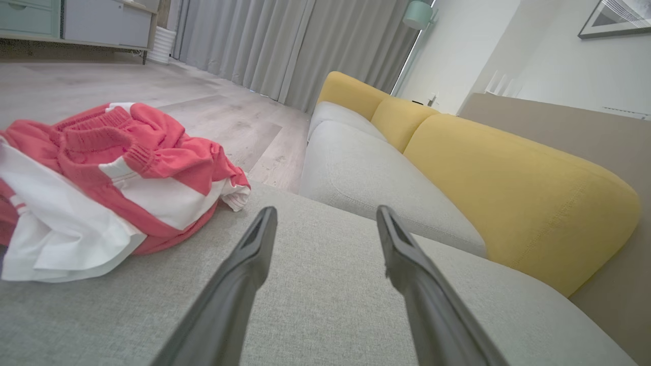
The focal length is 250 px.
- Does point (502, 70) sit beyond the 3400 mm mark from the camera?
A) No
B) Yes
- A) No
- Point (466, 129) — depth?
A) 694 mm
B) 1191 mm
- B) 1191 mm
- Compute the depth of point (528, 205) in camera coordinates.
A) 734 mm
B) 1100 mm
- A) 734 mm
